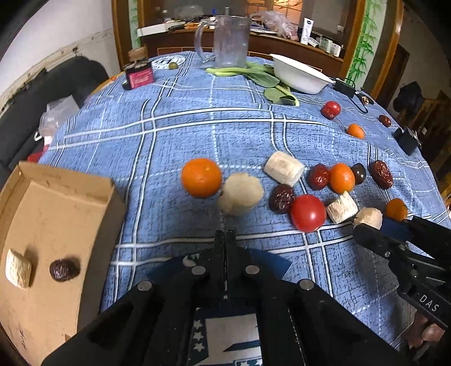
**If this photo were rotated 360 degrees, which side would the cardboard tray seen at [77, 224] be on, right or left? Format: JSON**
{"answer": "left"}

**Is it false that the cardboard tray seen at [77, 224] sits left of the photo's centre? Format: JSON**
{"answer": "no"}

